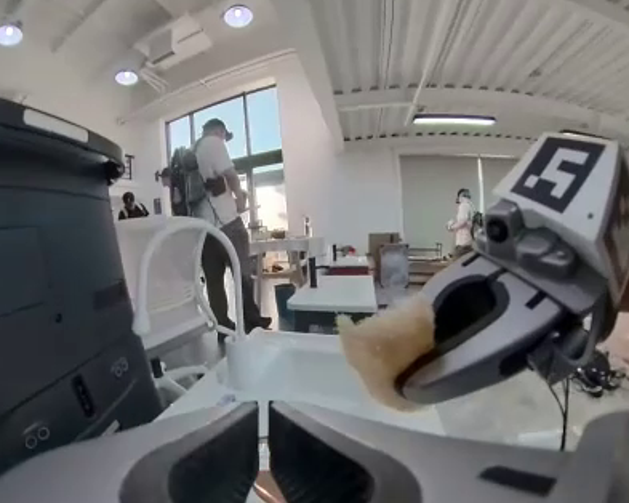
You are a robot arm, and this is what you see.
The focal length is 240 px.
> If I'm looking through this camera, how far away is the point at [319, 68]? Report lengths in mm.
about 2204mm
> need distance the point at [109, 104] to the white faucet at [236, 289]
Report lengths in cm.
about 768.9cm
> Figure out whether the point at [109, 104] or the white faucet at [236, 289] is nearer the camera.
the white faucet at [236, 289]
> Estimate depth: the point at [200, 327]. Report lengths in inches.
about 39.3in
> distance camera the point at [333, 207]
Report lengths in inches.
about 200.5in
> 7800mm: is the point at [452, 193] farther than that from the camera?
no
